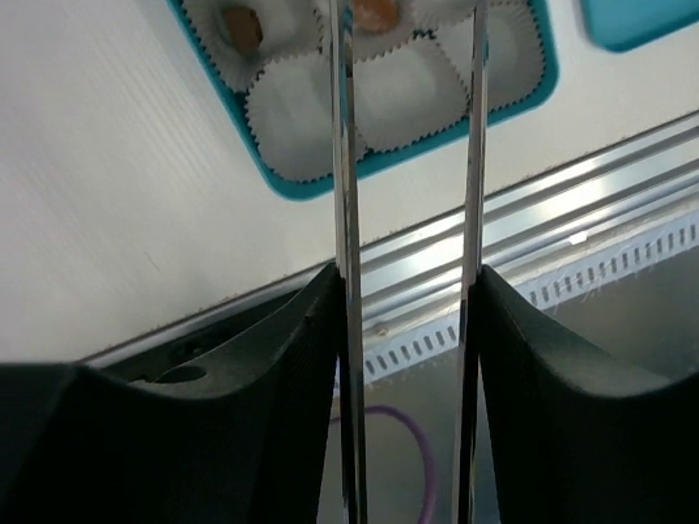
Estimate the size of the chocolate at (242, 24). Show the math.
Physical span ≈ 2.6 cm
Opposite edges: (237, 7), (252, 54)
Apparent span = √((252 - 237)² + (54 - 7)²) = 49 px
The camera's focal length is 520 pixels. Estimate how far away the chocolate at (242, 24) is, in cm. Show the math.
Distance from the camera = focal length × physical span / apparent span = 520 × 2.6 / 49 = 27.6 cm
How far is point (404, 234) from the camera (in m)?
0.393
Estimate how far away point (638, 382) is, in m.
0.067
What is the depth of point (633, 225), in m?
0.437
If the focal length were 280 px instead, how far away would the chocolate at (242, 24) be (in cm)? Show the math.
Distance from the camera = focal length × physical span / apparent span = 280 × 2.6 / 49 = 14.9 cm
